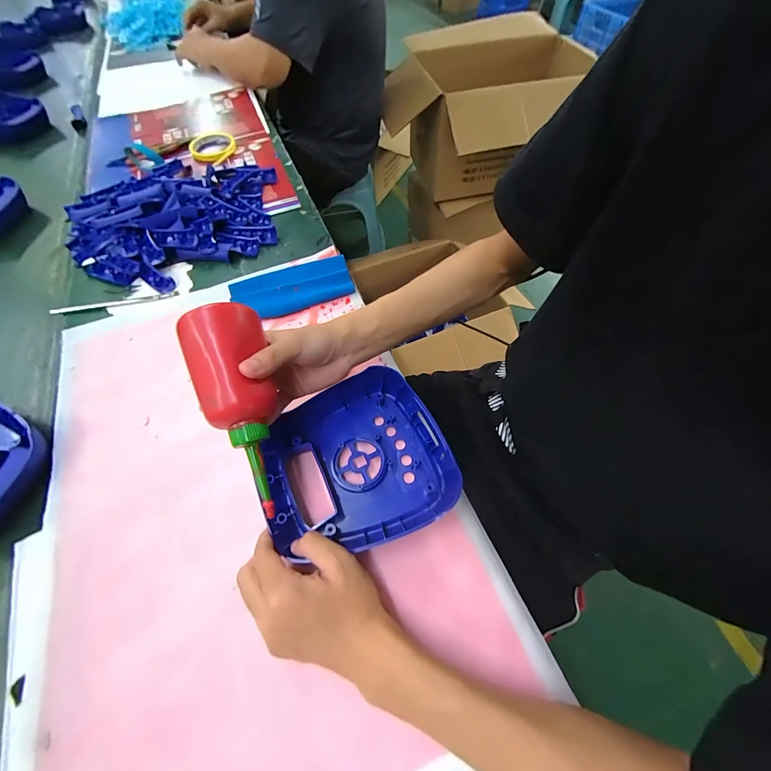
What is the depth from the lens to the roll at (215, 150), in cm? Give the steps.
Edges: (188, 148), (236, 148)
True size parallel to the image plane ≈ 10.2 cm
Size in pixels = 236 − 188 = 48 px
Focal length ≈ 330 px
Depth = focal length × true size ÷ size in pixels = 330 × 10.2 ÷ 48 = 70.1 cm
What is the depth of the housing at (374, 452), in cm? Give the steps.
Edges: (267, 525), (442, 433)
True size parallel to the image plane ≈ 20.3 cm
Size in pixels = √((442 − 267)² + (525 − 433)²) = 198 px
Depth = focal length × true size ÷ size in pixels = 330 × 20.3 ÷ 198 = 33.8 cm
